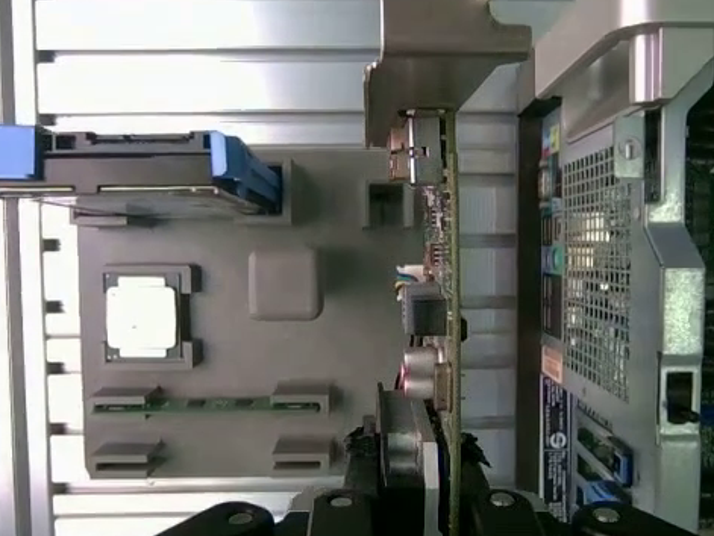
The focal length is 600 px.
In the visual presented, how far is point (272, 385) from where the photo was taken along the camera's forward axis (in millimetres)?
384

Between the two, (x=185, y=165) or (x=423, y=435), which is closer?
(x=423, y=435)

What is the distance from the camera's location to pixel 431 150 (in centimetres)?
12.3

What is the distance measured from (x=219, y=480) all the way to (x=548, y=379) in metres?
0.22

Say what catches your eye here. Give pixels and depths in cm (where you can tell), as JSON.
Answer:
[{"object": "grey holder tray", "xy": [341, 344], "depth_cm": 38.3}, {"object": "gpu", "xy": [450, 283]}]

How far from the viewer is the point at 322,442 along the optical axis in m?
0.38

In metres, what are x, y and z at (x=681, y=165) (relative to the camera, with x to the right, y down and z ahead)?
(0.127, -0.040, 0.228)

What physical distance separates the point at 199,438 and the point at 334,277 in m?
0.13

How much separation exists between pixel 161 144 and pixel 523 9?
261 millimetres

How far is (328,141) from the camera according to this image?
1.263 feet

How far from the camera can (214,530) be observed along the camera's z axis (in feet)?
0.31

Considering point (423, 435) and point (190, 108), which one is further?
point (190, 108)

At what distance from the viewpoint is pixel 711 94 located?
0.35m

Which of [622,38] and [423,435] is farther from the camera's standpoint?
[622,38]

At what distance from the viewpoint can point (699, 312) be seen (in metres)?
0.21

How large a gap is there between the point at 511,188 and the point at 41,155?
0.27m

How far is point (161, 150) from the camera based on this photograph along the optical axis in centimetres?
23.2

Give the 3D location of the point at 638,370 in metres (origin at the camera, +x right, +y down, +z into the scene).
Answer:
(0.113, 0.041, 0.232)
